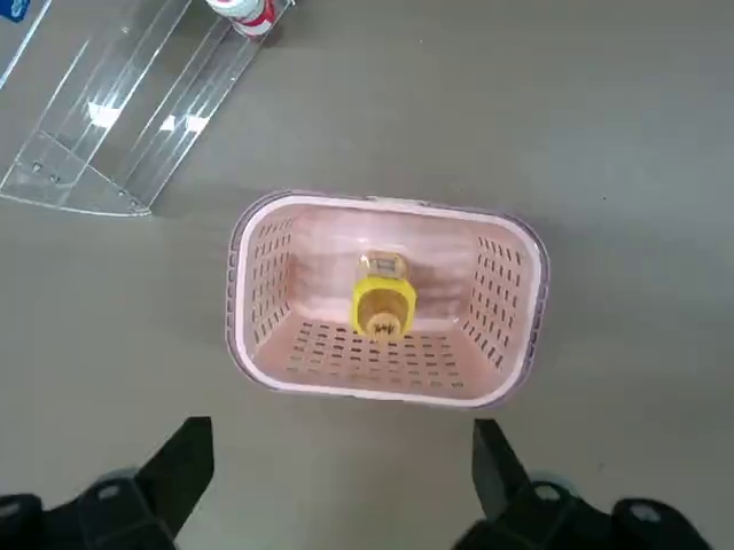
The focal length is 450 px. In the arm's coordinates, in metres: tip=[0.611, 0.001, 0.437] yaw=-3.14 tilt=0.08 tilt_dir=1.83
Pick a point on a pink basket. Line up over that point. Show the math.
Pink basket: pixel (477, 264)
Going straight down, the gripper lands at: (361, 253)
Offset right in the image ≈ 0.146 m
Offset up in the image ≈ -0.012 m
Image right, in the arm's axes = (cos(yaw), sin(yaw)) = (cos(-3.14), sin(-3.14)) = (-1.000, -0.002)
Image up, in the arm's axes = (-sin(yaw), cos(yaw)) = (0.002, -1.000)
Move = offset right · image right + offset up · image up = 0.146 · (-1.000, -0.002) + (-0.012) · (0.002, -1.000) = (-0.146, 0.012) m
Goal = tip + move = (0.611, 0.001) + (-0.146, 0.012) = (0.465, 0.013) m
Length of the move = √((-0.146)² + 0.012²) = 0.146 m
Lined up before the move (within 0.02 m)? 0.146 ≥ 0.02, so no
